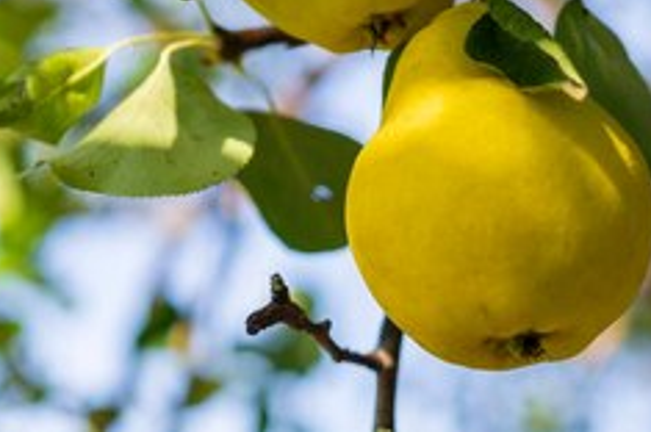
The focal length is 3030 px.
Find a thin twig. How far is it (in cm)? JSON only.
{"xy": [336, 350], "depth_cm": 76.0}
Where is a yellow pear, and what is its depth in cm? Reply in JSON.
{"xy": [497, 209], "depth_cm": 66.3}
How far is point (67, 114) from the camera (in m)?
0.823
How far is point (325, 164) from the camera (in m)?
0.859
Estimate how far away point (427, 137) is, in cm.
68.1
